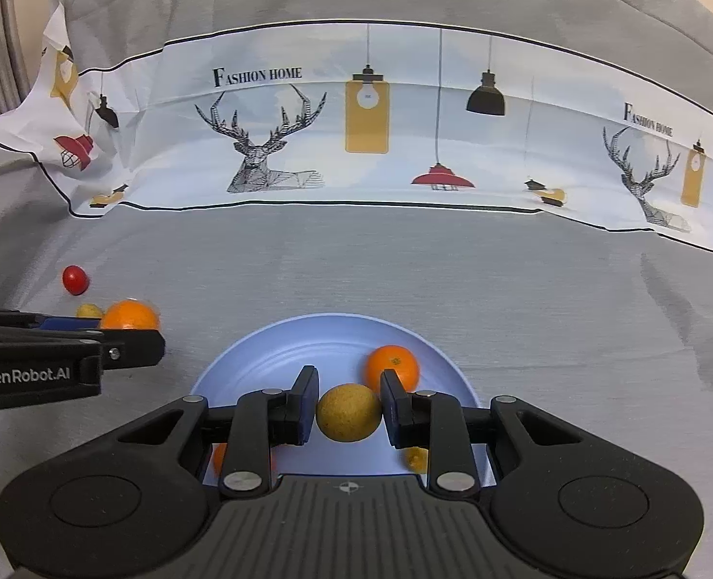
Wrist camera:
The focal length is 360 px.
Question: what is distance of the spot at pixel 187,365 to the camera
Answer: I'd say 27.2 cm.

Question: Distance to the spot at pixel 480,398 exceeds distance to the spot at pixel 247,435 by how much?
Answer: 18.1 cm, approximately.

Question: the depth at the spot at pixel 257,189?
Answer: About 44.2 cm.

